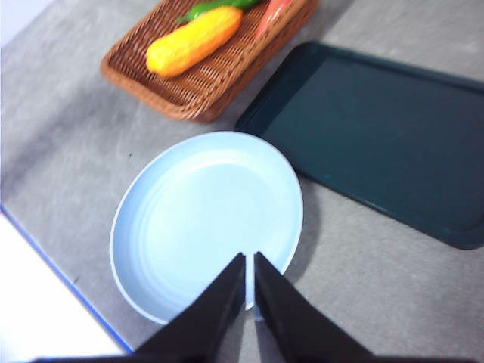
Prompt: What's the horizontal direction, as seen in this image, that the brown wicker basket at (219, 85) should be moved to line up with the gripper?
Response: right

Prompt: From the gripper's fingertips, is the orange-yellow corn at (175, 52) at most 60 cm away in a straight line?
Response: yes

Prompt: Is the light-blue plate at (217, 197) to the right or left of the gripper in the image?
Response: left

